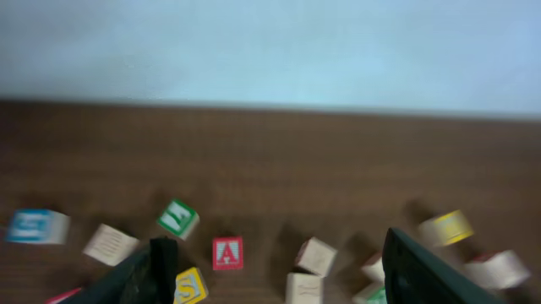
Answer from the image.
How far do the fingertips need to slide left or right to match up with the cube located at x=38, y=227? Round it.
=> Close to 9 in left.
how far forward along the gripper's pointing direction is the cube located at x=38, y=227 relative to the finger tips
Round it.
=> Approximately 6 in.
